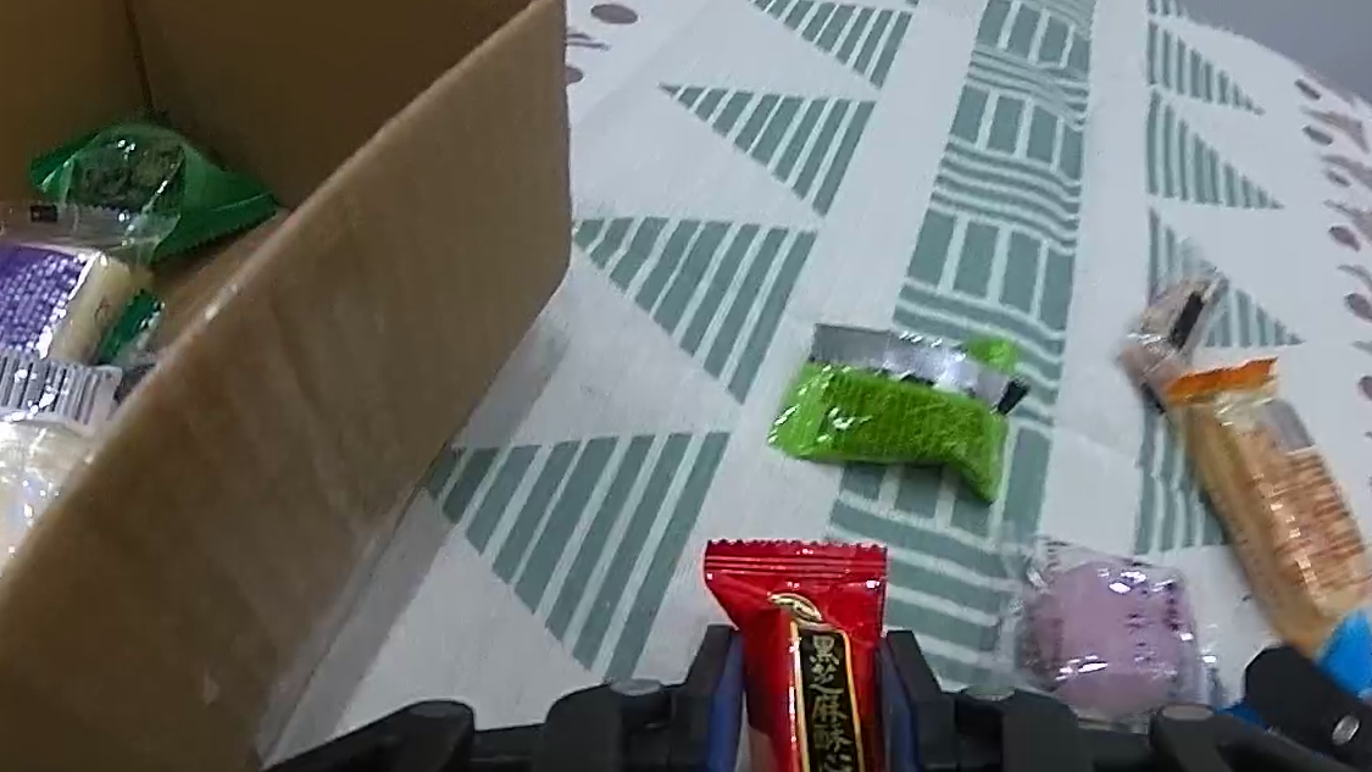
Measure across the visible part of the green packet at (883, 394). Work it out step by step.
True span ≈ 5.5 cm
Opposite edges: (798, 374), (1006, 423)
Span in pixels = √((1006 - 798)² + (423 - 374)²) = 214 px
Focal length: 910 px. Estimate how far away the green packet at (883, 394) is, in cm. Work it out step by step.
Distance = focal length × true span / span in pixels = 910 × 5.5 / 214 = 23.4 cm
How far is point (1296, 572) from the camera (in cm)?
22.7
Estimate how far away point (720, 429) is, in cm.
22.2
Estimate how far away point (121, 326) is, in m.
0.16
